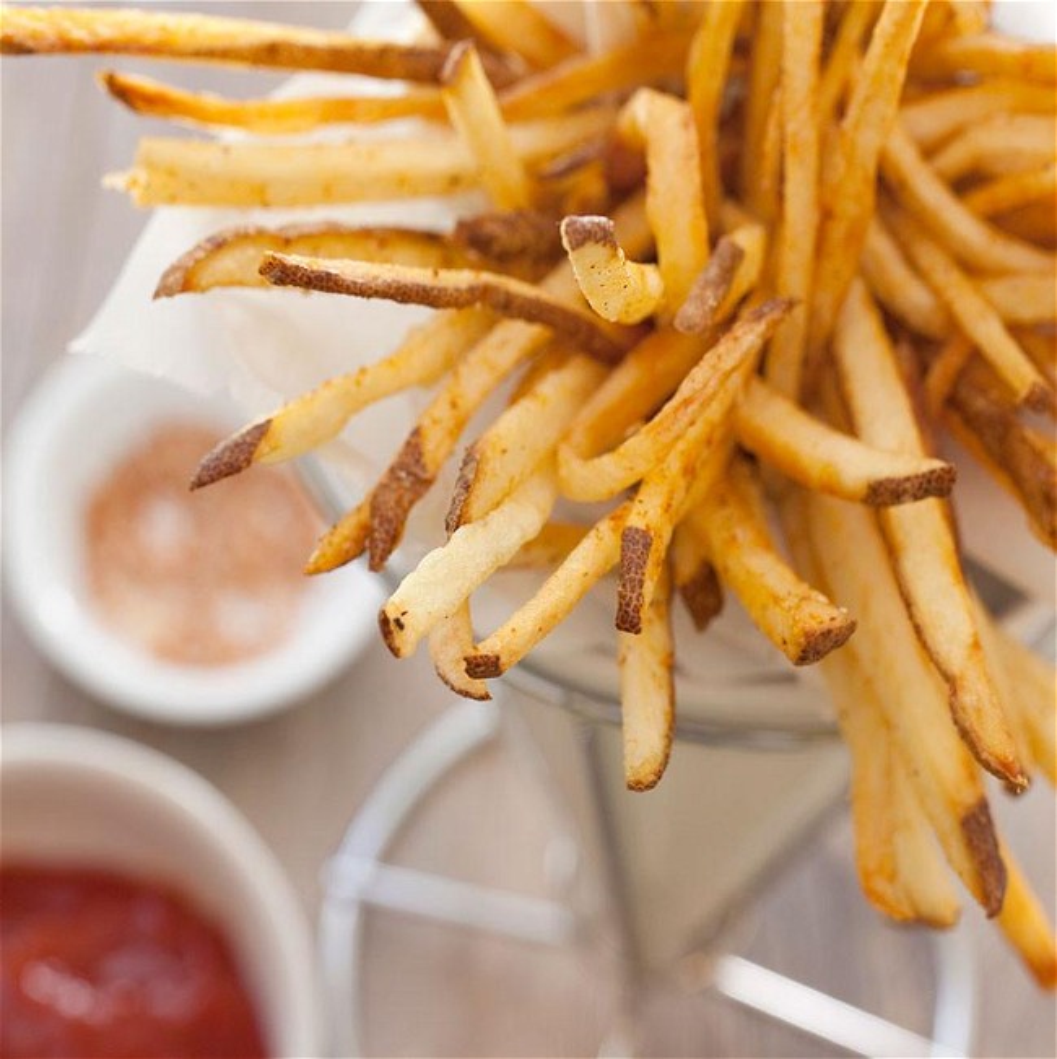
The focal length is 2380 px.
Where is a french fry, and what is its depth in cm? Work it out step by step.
Pixel: (921, 540)
Edges: (852, 287), (1004, 780)
Size in the image = √((1004 - 852)² + (780 - 287)²) = 516 px
True size ≈ 8.0 cm
Distance from the camera = focal length · true size / size in the image = 2380 · 8.0 / 516 = 36.9 cm
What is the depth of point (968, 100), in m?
0.402
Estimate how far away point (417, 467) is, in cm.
36.9
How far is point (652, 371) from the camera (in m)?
0.381
